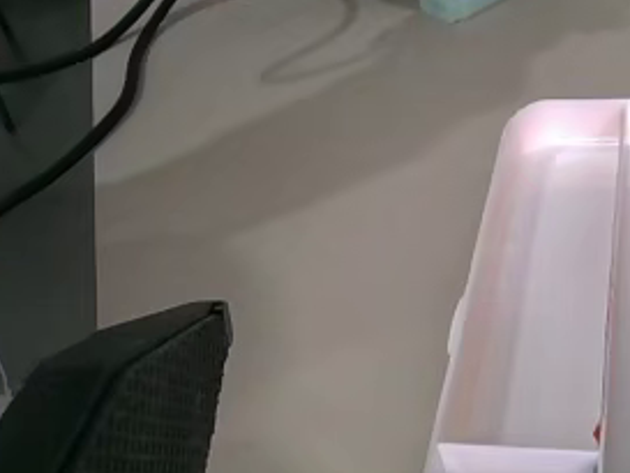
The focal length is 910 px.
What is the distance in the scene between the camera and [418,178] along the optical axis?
1.017ft

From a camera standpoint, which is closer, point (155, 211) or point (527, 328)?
point (527, 328)

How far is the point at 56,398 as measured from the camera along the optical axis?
0.245 ft

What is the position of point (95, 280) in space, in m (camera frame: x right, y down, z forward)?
(-0.076, 0.016, 0.339)

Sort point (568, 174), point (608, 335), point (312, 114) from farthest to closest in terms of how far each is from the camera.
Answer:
point (312, 114) > point (568, 174) > point (608, 335)

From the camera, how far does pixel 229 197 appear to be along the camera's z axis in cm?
32.7

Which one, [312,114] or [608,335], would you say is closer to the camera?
[608,335]

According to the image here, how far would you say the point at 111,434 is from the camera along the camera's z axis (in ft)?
0.242

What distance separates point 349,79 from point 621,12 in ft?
0.384

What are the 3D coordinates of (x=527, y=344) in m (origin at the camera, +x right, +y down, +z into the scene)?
(0.057, 0.029, 0.238)

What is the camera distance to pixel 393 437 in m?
0.229

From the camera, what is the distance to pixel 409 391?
0.239 metres

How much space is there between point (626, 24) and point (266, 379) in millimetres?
214

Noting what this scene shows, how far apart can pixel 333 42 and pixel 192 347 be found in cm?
31.7

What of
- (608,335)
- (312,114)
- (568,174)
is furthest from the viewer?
(312,114)

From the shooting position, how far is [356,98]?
1.177ft

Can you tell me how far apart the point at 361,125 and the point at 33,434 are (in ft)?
0.918

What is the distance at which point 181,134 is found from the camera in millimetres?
366

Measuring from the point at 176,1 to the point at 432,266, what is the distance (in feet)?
0.804

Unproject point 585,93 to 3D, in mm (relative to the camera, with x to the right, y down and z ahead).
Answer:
(100, -53, 327)

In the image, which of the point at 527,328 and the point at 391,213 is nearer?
the point at 527,328

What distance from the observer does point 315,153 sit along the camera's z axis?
335mm

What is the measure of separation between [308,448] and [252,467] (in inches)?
0.57
